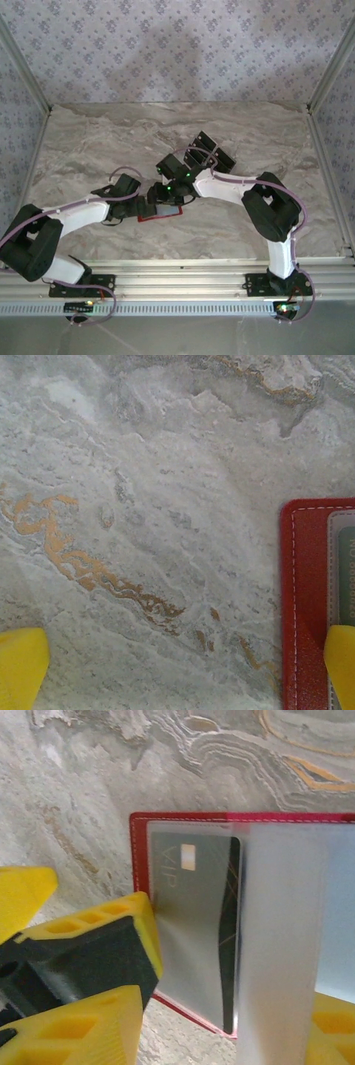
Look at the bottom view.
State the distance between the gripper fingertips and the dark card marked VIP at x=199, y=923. Approx. 38 mm.
